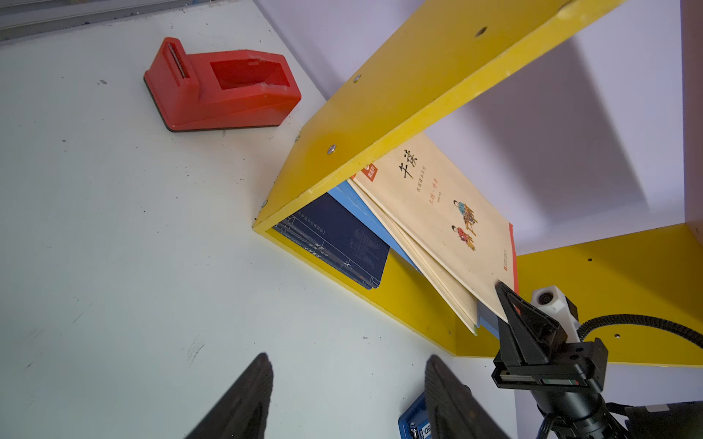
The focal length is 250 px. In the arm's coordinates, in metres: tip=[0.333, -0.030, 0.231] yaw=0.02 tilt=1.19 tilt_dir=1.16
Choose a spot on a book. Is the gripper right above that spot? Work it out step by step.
Book: at (413, 182)
Spot straight below the gripper: (177, 374)
Gap right in the picture ≈ 0.145 m
Gap up in the picture ≈ 0.188 m
Picture right, in the arm's axes = (cos(yaw), sin(yaw)) = (cos(0.02), sin(0.02)) = (1.000, 0.020)
Picture up, in the arm's axes = (-sin(yaw), cos(yaw)) = (-0.020, 1.000)
Move = gap right × picture right + gap up × picture up = 0.145 × (1.000, 0.020) + 0.188 × (-0.020, 1.000) = (0.141, 0.191) m
New position = tip + move = (0.333, -0.030) + (0.141, 0.191) = (0.474, 0.161) m
Length of the move = √(0.141² + 0.191²) = 0.237 m
Lined up (within 0.02 m)? 0.237 ≥ 0.02, so no
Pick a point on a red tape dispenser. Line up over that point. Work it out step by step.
Red tape dispenser: at (206, 93)
Spot straight below the gripper: (177, 374)
Gap right in the picture ≈ -0.068 m (measured in the arm's xy plane; from this camera angle, the point appears right of the landing spot)
Gap up in the picture ≈ 0.234 m
Picture right, in the arm's axes = (cos(yaw), sin(yaw)) = (cos(0.02), sin(0.02)) = (1.000, 0.020)
Picture up, in the arm's axes = (-sin(yaw), cos(yaw)) = (-0.020, 1.000)
Move = gap right × picture right + gap up × picture up = -0.068 × (1.000, 0.020) + 0.234 × (-0.020, 1.000) = (-0.073, 0.233) m
New position = tip + move = (0.333, -0.030) + (-0.073, 0.233) = (0.260, 0.203) m
Length of the move = √((-0.073)² + 0.233²) = 0.244 m
Lined up already (within 0.02 m)? 0.244 ≥ 0.02, so no
